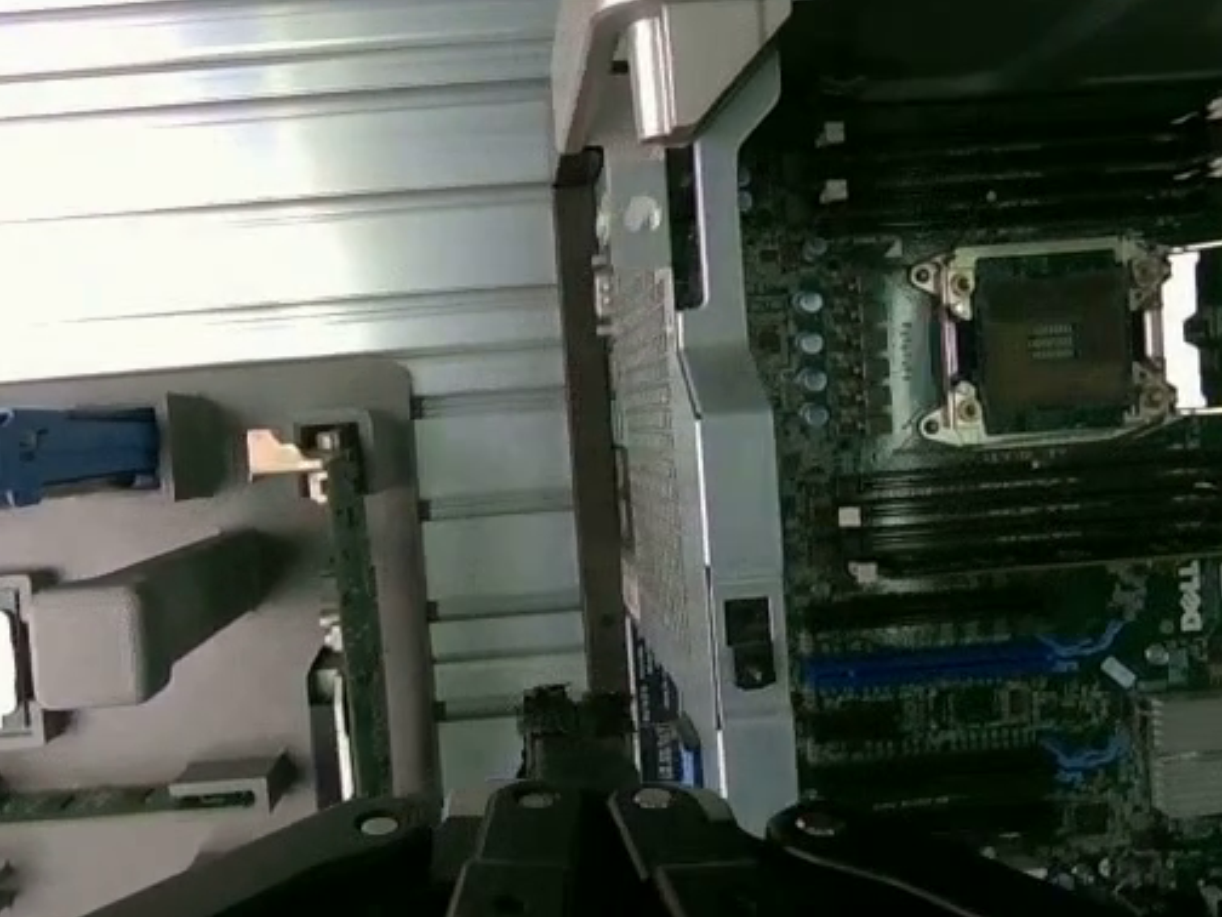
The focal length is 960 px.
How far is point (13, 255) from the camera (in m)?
0.368
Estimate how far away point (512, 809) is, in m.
0.107
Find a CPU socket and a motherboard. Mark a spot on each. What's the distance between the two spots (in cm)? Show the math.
CPU socket: pixel (1048, 360), depth ≈ 35.2 cm
Motherboard: pixel (1021, 306), depth ≈ 35.2 cm
Offset across the image ≈ 2.2 cm
Depth offset = 35.2 - 35.2 = 0.0 cm
Straight-line distance = √(offset across the image² + depth offset²) = √(2.2² + 0.0²) = 2.2 cm
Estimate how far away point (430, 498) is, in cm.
37.2
